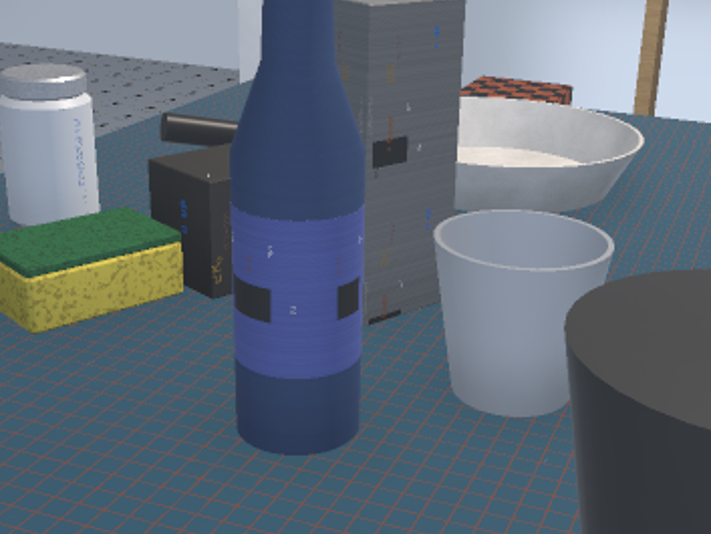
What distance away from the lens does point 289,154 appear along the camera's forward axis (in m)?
0.45

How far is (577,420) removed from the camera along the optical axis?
34.5 centimetres

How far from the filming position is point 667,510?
312 millimetres

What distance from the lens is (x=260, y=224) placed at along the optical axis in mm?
466

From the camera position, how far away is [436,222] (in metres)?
0.65

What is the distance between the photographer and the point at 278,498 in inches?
18.50

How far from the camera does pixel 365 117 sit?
0.59 m

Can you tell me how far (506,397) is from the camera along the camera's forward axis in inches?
21.08
